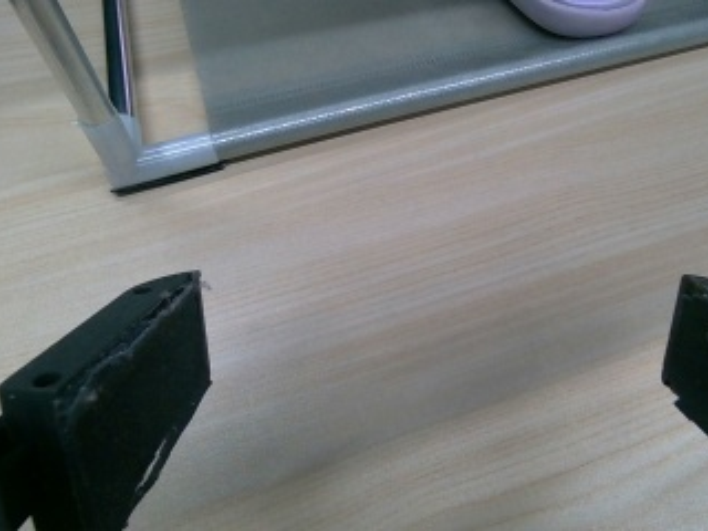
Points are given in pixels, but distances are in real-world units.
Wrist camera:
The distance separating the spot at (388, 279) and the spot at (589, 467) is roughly 7.4 cm.
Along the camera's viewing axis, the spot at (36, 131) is 19.1 cm out.
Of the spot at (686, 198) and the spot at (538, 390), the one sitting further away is the spot at (686, 198).
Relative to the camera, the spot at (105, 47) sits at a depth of 20.6 cm.
